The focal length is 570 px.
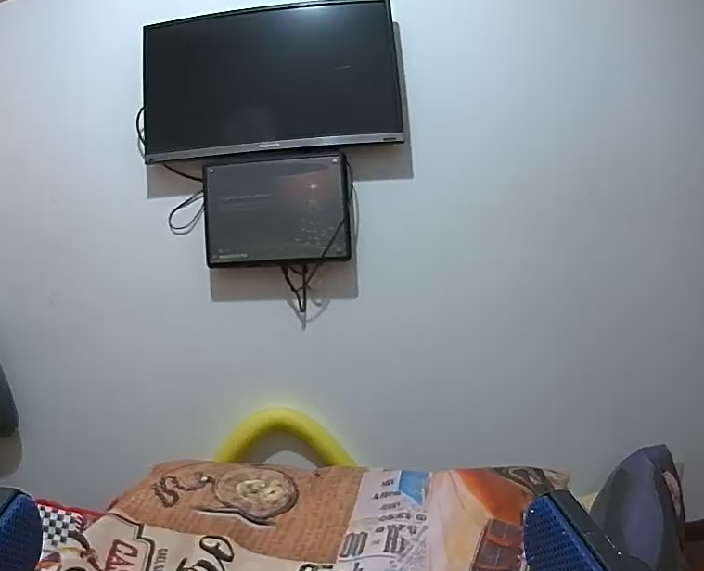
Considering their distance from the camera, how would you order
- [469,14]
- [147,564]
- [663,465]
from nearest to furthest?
[147,564], [663,465], [469,14]

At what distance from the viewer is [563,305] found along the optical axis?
61.61 inches

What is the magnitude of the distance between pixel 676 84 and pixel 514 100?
0.579 meters

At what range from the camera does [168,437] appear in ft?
5.256

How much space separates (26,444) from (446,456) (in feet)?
4.387

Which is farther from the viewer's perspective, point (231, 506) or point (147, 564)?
point (231, 506)

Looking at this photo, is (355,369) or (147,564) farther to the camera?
(355,369)

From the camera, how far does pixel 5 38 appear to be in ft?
5.204

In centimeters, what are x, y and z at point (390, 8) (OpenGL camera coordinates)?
(12.7, 77.8, -148.5)

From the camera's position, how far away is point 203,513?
74.0 centimetres

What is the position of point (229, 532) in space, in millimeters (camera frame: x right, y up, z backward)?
(-160, -331, -710)

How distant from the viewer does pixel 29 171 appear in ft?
5.226

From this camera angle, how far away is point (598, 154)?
61.03 inches

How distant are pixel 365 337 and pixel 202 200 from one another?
583 millimetres

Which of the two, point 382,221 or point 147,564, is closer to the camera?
point 147,564

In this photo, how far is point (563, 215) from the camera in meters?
1.557

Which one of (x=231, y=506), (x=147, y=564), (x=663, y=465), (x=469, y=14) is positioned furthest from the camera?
(x=469, y=14)

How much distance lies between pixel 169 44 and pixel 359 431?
4.061ft

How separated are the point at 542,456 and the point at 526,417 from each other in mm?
135

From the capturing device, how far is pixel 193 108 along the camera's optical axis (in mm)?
1501

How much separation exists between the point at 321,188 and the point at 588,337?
86.4 cm

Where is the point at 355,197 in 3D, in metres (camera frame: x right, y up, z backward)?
(0.012, 0.241, -1.572)

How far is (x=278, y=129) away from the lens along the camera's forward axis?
149.8 centimetres
